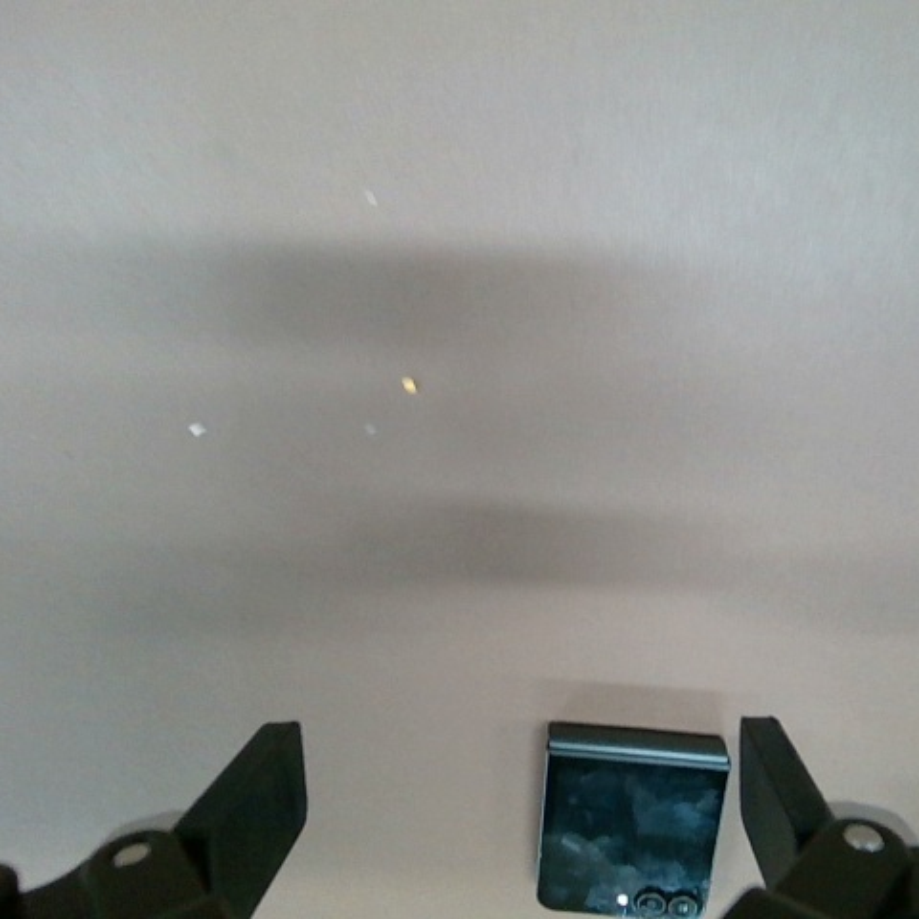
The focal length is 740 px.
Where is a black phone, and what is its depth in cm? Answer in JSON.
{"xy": [632, 803], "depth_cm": 28.9}
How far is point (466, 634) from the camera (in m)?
0.286
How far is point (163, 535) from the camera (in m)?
0.279
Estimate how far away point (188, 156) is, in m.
0.240
